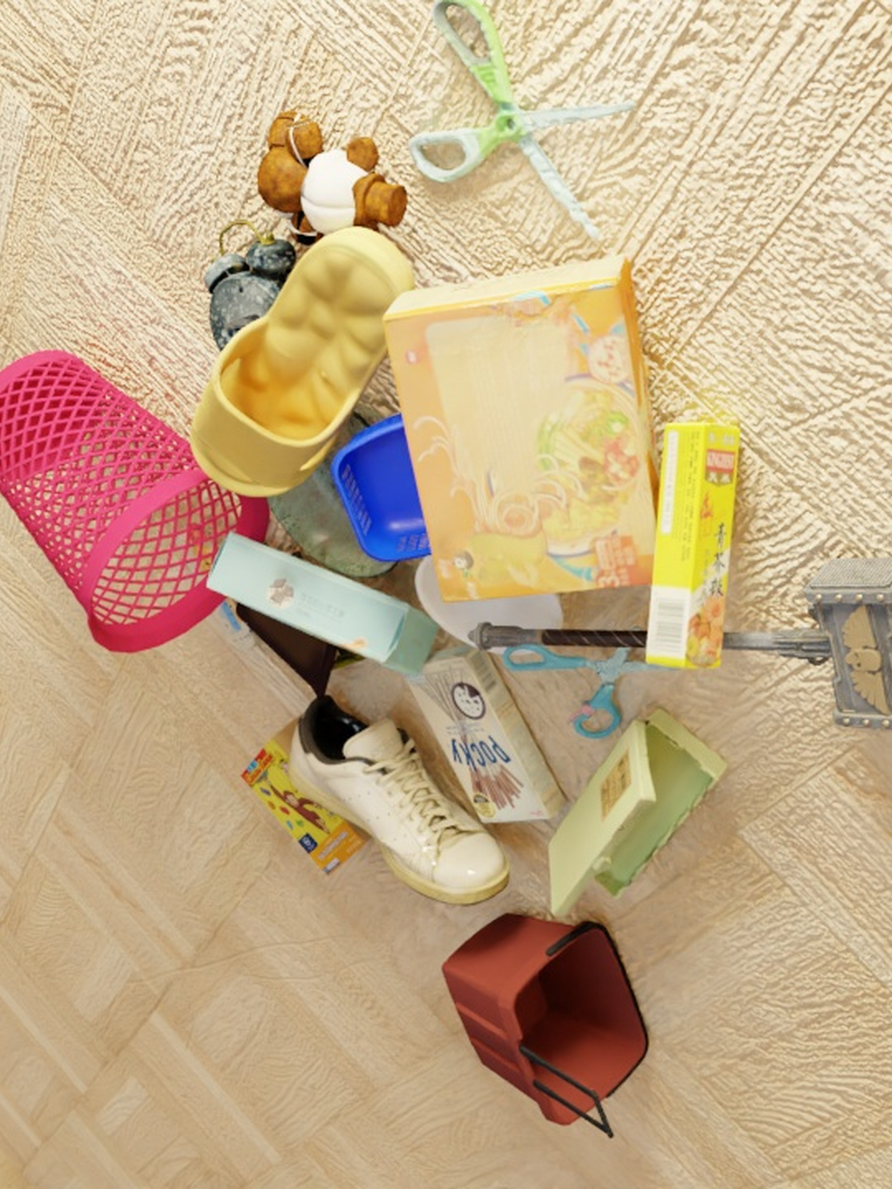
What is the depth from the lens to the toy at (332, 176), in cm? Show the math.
Edge pixels: (257, 189), (405, 189)
Real size parallel to the image plane ≈ 9.8 cm
Size in pixels = 405 − 257 = 148 px
Focal length ≈ 1520 px
Depth = focal length × real size / size in pixels = 1520 × 9.8 / 148 = 100.6 cm
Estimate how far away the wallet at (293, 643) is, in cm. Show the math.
Edge pixels: (235, 604), (327, 690)
Real size parallel to the image plane ≈ 10.7 cm
Size in pixels = √((327 − 235)² + (690 − 604)²) = 126 px
Depth = focal length × real size / size in pixels = 1520 × 10.7 / 126 = 129.1 cm
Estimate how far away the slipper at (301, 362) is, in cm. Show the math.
Edge pixels: (374, 231), (227, 489)
Real size parallel to the image plane ≈ 20.7 cm
Size in pixels = √((374 − 227)² + (489 − 231)²) = 297 px
Depth = focal length × real size / size in pixels = 1520 × 20.7 / 297 = 105.9 cm
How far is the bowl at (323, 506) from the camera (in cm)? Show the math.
Edge pixels: (359, 405), (359, 579)
Real size parallel to the image plane ≈ 13.3 cm
Size in pixels = 579 − 405 = 174 px
Depth = focal length × real size / size in pixels = 1520 × 13.3 / 174 = 116.2 cm
